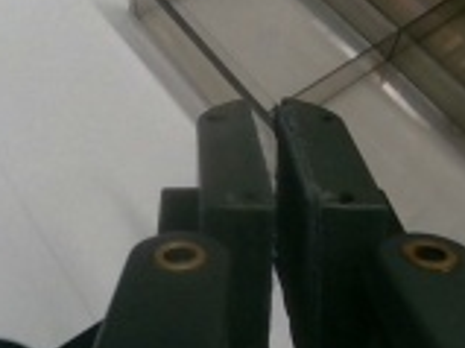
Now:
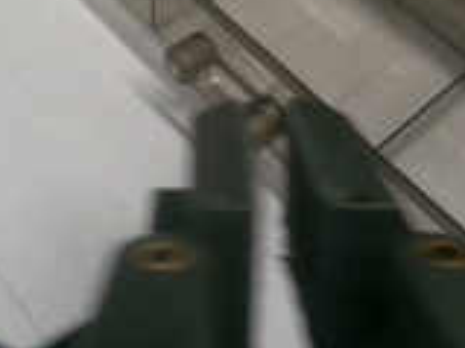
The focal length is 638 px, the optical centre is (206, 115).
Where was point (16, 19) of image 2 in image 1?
[135, 132]
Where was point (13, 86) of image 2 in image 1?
[134, 195]
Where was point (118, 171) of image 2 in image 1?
hidden
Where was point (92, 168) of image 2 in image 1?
hidden
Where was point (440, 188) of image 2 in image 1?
out of view
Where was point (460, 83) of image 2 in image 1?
out of view
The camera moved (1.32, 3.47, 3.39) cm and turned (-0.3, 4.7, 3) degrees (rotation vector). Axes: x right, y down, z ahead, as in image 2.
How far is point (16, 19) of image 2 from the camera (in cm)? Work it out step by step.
Same point in image 1: (135, 132)
Lens distortion: small
With the camera's turn undone = (135, 132) rotated by (0.3, -4.7, -3) degrees = (82, 134)
Shift in y = 134 - 19 = 115 px
Pixels from centre = 134 - 115 = 19 px
Depth = (focal length * move down - pixels from centre * move ahead) / shift = (638 * 3.47 - 19 * 3.39) / 115 = (2213.86 - 64.41) / 115 = 2149.45 / 115 = 18.7 cm
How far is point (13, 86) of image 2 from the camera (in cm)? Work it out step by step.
Same point in image 1: (134, 195)
Lens distortion: small
With the camera's turn undone = (134, 195) rotated by (0.3, -4.7, -3) degrees = (85, 198)
Shift in y = 198 - 86 = 112 px
Pixels from centre = 198 - 115 = 83 px
Depth = (focal length * move down - pixels from centre * move ahead) / shift = (638 * 3.47 - 83 * 3.39) / 112 = (2213.86 - 281.37) / 112 = 1932.49 / 112 = 17.3 cm
